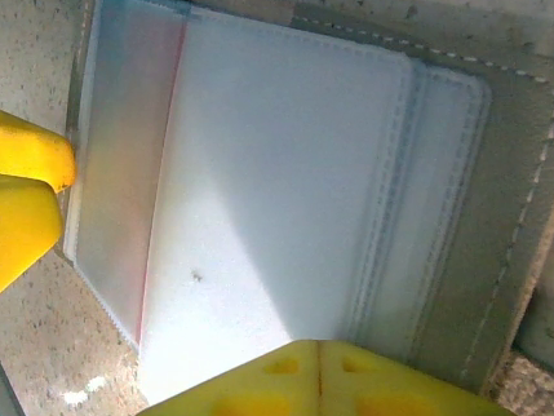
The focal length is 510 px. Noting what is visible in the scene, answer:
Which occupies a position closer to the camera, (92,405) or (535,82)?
(535,82)

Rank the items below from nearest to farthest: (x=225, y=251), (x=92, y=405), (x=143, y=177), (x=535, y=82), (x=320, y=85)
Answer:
1. (x=535, y=82)
2. (x=320, y=85)
3. (x=225, y=251)
4. (x=143, y=177)
5. (x=92, y=405)

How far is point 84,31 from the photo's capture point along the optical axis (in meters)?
0.172

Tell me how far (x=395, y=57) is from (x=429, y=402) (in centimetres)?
5.2

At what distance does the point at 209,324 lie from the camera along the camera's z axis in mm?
121

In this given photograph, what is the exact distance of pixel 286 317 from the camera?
0.334ft

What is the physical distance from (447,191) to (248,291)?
0.166 feet

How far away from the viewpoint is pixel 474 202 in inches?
2.87

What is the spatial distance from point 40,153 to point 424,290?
0.130 meters

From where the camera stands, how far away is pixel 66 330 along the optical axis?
0.698 ft

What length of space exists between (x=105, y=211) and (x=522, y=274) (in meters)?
0.126

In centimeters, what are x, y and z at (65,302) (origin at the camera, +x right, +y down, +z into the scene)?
(-8.5, 3.8, 21.3)

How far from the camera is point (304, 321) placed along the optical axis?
98 mm

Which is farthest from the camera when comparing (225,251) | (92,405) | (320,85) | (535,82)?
(92,405)

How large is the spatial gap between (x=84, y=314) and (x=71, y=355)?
0.080 feet

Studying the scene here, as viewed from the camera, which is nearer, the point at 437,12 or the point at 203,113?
the point at 437,12

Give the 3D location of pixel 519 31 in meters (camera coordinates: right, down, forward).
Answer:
(0.036, -0.026, 0.070)

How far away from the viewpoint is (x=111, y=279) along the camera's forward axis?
0.160 meters

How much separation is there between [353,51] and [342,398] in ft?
0.181

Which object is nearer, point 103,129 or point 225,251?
point 225,251

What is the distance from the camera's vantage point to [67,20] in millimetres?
196

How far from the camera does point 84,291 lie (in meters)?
0.197

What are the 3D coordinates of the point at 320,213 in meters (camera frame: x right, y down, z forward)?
(0.008, 0.001, 0.093)
